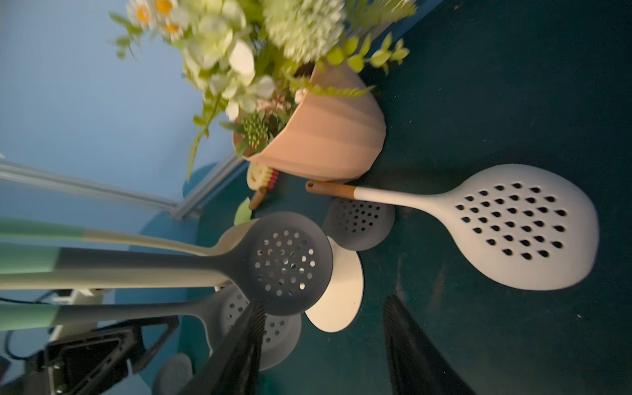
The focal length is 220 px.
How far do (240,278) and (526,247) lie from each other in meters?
0.262

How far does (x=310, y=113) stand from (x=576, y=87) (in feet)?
0.868

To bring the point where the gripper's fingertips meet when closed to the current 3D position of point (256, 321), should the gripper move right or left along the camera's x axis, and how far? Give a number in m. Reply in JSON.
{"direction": "left", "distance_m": 0.028}

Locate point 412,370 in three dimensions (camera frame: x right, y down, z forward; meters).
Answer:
(0.031, 0.055, 0.070)

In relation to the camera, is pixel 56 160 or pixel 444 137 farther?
pixel 56 160

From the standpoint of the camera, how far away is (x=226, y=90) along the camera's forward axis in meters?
0.189

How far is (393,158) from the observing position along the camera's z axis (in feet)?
1.139

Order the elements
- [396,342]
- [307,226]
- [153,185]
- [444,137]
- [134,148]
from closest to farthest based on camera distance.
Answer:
[396,342] < [307,226] < [444,137] < [134,148] < [153,185]

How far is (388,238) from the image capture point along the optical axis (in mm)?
317

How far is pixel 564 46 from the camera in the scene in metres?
0.231

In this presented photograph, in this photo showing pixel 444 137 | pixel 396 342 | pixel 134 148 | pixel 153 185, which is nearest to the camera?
pixel 396 342

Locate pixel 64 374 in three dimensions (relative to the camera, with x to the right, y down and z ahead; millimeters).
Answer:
(-263, 185, 232)

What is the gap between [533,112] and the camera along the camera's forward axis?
0.235m

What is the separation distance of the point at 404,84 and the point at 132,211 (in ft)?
3.137

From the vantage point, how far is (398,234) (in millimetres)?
308

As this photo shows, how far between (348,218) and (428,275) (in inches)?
4.87

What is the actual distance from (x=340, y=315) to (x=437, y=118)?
0.997 ft

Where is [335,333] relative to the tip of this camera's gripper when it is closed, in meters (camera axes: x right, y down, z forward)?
(0.025, 0.161, 0.244)

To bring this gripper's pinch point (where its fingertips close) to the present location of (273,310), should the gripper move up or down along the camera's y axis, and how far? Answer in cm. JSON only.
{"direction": "down", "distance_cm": 6.2}

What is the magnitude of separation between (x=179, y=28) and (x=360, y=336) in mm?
378

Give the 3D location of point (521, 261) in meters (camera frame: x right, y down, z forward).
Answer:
(0.181, 0.063, 0.194)

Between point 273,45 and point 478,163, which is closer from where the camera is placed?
point 273,45

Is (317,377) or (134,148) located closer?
(317,377)

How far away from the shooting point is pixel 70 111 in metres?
0.480

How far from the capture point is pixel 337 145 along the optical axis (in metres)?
0.294

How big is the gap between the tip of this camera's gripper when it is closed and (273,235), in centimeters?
16.3

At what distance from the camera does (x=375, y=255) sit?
1.067 feet
